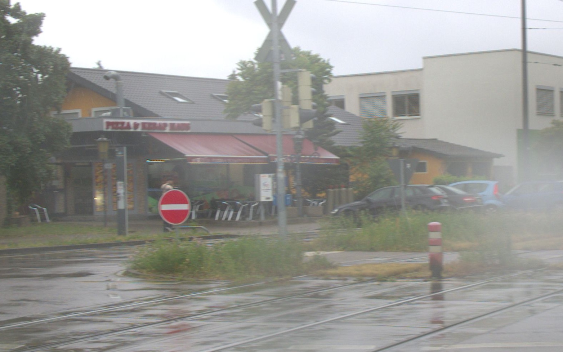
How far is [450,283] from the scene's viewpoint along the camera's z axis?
58.6 ft

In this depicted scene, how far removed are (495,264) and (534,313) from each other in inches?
261

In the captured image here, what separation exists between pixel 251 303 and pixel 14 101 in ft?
67.6

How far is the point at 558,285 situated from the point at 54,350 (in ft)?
25.8

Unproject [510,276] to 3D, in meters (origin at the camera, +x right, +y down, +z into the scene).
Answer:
(3.68, 1.61, 19.75)

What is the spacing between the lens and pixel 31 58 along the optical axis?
132ft

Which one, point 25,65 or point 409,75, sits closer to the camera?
point 25,65

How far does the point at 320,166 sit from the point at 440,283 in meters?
37.5

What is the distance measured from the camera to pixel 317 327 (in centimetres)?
1256

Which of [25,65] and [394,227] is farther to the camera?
[25,65]

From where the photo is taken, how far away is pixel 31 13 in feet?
130

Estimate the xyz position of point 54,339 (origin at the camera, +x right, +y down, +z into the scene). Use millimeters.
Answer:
(-2234, 1602, 12151)

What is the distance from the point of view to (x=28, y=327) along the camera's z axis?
13426 millimetres

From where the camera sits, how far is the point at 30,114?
129 feet

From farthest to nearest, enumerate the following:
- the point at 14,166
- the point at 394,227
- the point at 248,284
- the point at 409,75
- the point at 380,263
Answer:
the point at 409,75, the point at 14,166, the point at 394,227, the point at 380,263, the point at 248,284

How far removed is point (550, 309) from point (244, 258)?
23.1 feet

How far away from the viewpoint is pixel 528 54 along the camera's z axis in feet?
245

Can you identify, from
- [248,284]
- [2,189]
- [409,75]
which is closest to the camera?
[248,284]

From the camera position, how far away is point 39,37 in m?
38.6

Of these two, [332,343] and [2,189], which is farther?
[2,189]

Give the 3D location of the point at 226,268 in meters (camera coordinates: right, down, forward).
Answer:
(-0.89, 1.48, 19.97)

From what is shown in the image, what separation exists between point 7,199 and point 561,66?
44.3 m

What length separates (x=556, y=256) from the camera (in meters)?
22.4
